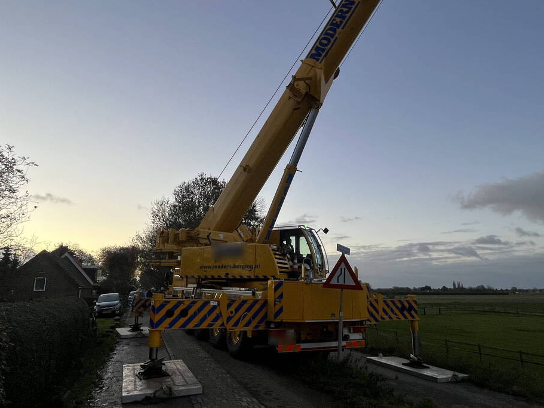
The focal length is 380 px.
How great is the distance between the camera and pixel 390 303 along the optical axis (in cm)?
932

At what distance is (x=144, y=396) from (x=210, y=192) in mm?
29673

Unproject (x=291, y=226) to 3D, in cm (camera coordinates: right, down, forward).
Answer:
(53, 63, 1058)

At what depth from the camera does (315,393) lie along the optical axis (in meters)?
6.71

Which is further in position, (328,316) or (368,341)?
(368,341)

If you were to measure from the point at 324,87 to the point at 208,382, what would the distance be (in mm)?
7586

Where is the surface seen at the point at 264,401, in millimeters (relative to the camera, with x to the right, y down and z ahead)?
(-120, 3218, 6186)

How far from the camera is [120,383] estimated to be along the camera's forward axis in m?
7.51

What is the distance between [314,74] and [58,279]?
117 ft

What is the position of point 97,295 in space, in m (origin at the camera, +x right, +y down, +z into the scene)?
(-19.14, 10.06, 41.01)

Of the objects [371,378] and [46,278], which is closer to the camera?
[371,378]

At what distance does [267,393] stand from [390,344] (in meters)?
6.26

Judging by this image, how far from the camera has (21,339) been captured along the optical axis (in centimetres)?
501

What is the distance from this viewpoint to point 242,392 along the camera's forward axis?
666 centimetres

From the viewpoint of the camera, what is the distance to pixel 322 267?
9930 mm

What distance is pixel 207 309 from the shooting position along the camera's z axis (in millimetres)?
7255

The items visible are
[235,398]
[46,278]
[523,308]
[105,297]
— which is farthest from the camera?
[523,308]

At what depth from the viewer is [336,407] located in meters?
5.96

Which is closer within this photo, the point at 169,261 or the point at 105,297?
the point at 169,261

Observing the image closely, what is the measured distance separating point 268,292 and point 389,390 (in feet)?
9.13

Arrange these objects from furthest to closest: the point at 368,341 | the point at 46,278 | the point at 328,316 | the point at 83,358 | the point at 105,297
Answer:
1. the point at 46,278
2. the point at 105,297
3. the point at 368,341
4. the point at 83,358
5. the point at 328,316

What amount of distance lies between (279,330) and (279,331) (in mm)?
43

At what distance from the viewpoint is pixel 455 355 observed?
10.9 meters
